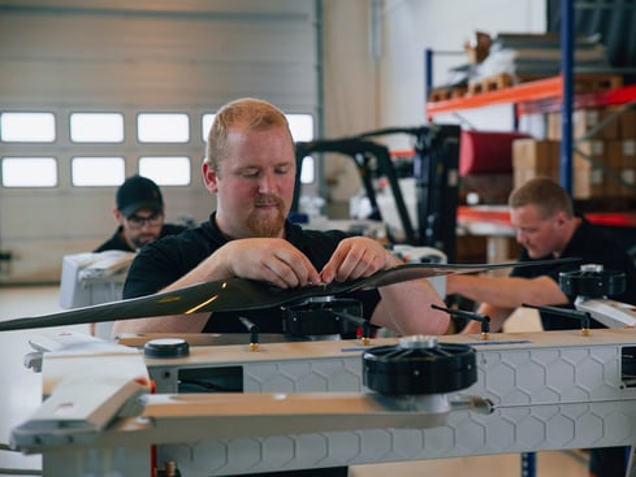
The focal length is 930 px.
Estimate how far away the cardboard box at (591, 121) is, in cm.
702.7
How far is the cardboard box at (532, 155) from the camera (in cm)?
750.4
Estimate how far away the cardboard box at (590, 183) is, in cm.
701.6
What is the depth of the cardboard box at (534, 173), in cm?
761.3
